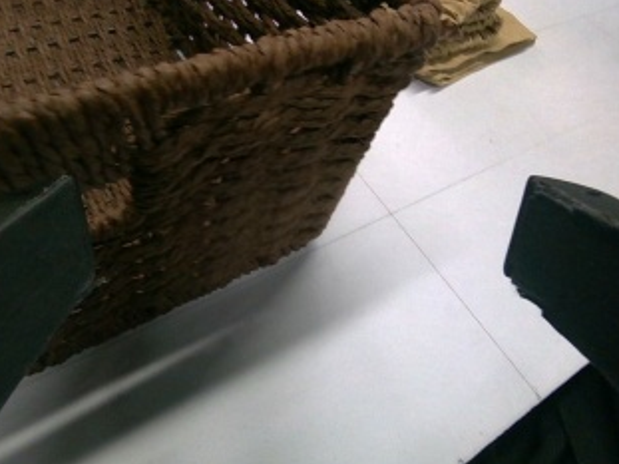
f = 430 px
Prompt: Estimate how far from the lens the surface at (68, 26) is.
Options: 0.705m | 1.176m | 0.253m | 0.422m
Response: 0.253m

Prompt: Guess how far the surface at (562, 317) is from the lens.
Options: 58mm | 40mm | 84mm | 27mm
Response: 84mm

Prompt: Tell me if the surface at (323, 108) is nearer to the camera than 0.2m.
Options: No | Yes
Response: Yes

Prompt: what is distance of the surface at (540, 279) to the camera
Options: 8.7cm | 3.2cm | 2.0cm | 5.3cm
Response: 8.7cm

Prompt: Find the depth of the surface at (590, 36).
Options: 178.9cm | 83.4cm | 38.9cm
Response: 38.9cm

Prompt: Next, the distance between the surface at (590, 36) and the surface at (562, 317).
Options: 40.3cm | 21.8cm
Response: 40.3cm

